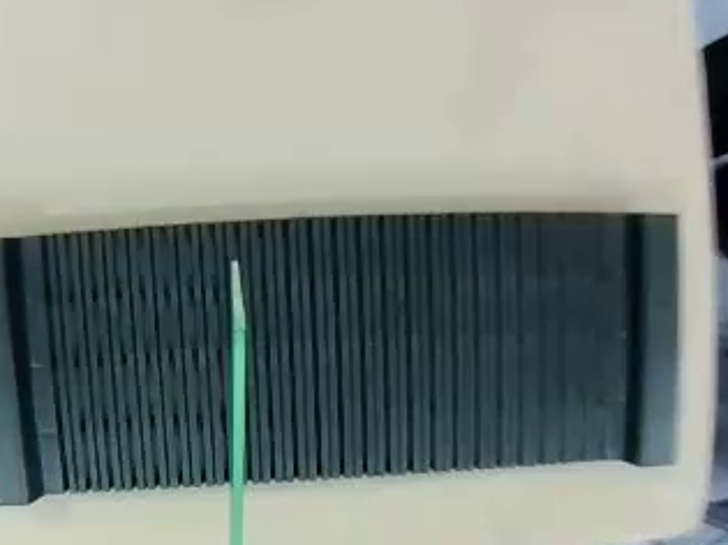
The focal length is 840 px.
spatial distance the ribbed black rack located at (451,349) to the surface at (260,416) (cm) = 13.7
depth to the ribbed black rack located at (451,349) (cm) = 56.3
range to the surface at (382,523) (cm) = 58.1
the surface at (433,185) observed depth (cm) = 57.2
